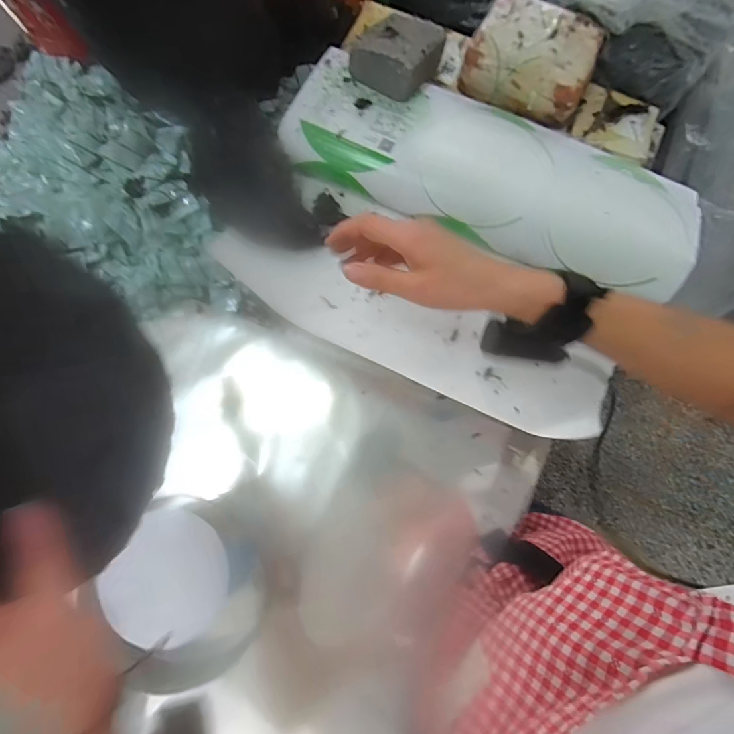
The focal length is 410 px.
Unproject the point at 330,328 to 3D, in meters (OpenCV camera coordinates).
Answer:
(-0.043, -0.044, 0.477)

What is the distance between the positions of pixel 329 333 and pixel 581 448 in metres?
0.918

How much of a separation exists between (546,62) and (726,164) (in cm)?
41.3

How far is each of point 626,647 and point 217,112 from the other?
22.47 inches

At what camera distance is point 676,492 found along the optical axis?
110.9 centimetres

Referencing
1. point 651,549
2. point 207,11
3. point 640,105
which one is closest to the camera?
point 207,11

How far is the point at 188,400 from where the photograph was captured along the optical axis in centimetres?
44.4

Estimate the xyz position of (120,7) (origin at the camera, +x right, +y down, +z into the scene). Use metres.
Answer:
(-0.232, -0.338, 0.381)

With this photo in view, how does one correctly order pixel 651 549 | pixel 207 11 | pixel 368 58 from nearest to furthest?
pixel 207 11 < pixel 368 58 < pixel 651 549

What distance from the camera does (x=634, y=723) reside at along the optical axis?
185 mm

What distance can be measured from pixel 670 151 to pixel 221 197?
73.6 cm

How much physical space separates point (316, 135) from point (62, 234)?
12.40 inches

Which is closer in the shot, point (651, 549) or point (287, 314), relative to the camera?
point (287, 314)

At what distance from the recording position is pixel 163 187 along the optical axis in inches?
17.81

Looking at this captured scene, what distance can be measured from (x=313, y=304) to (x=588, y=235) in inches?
12.89

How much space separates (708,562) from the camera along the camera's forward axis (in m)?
1.067

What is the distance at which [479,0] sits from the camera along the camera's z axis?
0.555 m

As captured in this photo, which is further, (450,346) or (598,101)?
(598,101)

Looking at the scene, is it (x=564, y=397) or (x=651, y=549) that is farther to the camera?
(x=651, y=549)

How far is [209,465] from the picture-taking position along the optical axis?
1.474 feet

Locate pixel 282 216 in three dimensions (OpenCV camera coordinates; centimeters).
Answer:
(-10.1, -17.7, 48.0)

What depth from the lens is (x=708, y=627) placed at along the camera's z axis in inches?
7.40

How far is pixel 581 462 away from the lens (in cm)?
111.3
